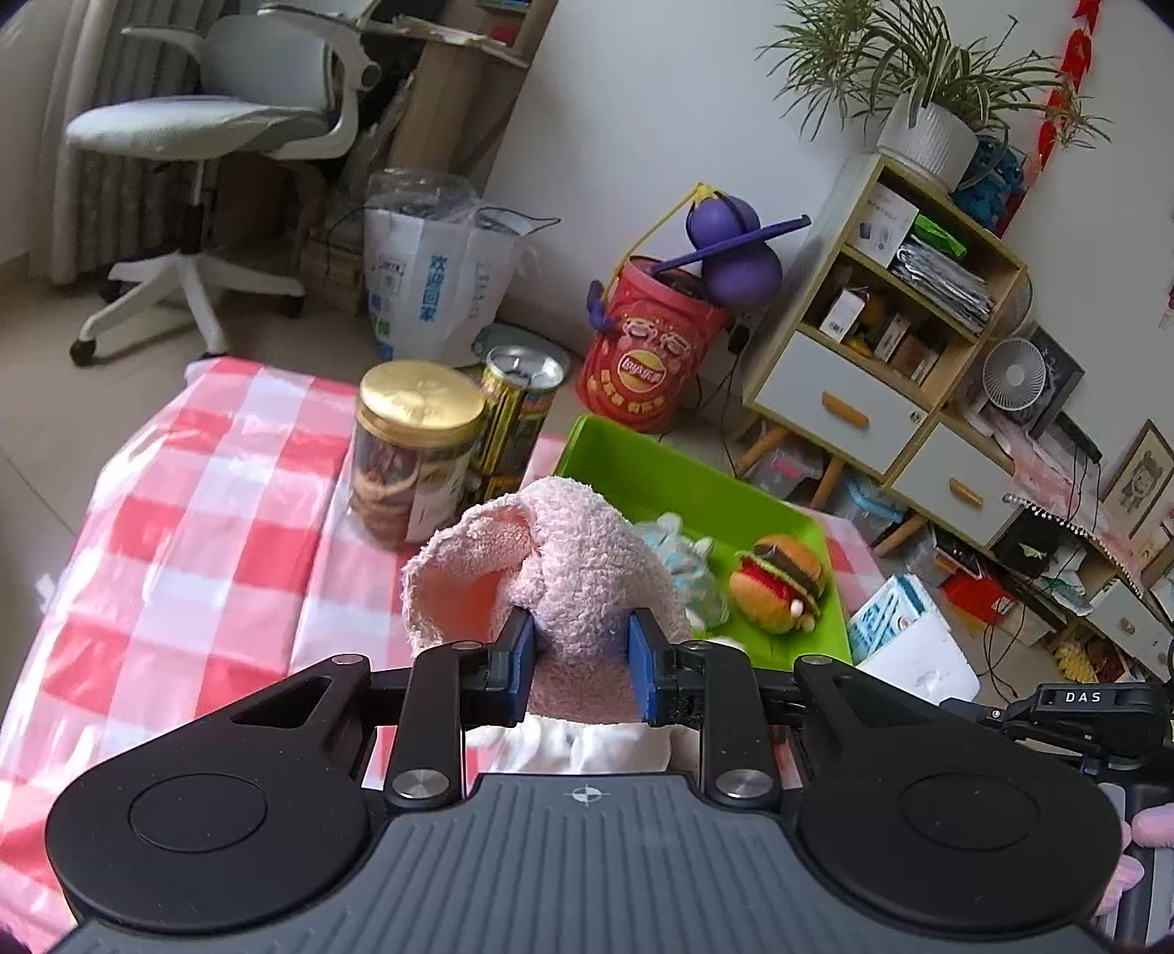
(1) If the pink plush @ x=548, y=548 and the gold-lidded jar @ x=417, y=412 were towed in a line straight toward the camera, would the pink plush be in front?
Solution: Yes.
(2) If the camera fired its flash, would the pink plush catch more of that light than the gold-lidded jar?
Solution: Yes.
